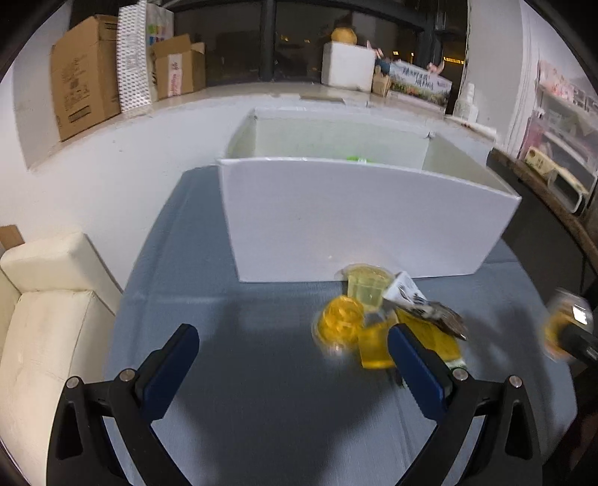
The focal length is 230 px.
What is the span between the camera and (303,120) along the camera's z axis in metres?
0.282

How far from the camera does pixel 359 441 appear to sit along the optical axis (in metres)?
0.119

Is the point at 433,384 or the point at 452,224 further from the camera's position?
the point at 452,224

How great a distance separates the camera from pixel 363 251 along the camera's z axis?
0.188 meters

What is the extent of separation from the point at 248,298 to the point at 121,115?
647 millimetres

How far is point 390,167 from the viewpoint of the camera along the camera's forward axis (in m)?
0.132

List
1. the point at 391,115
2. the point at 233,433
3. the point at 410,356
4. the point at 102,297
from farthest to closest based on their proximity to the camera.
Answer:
1. the point at 102,297
2. the point at 391,115
3. the point at 233,433
4. the point at 410,356

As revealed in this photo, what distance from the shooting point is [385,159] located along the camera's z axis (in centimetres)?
32.2

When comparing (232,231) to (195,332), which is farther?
(232,231)

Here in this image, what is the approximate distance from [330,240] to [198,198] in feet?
0.754

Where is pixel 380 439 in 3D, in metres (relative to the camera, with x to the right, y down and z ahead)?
(0.062, 0.130, 0.119)

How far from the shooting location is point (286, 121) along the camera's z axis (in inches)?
11.14

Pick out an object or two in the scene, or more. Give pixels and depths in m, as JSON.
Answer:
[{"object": "sachet", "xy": [407, 294], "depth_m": 0.183}]

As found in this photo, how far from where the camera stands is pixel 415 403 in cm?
13.6

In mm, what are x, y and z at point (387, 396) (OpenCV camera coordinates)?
(71, 106, 143)

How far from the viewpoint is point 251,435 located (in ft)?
0.399

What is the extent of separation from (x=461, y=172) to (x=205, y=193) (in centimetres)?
37.4

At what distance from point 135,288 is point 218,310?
101 mm
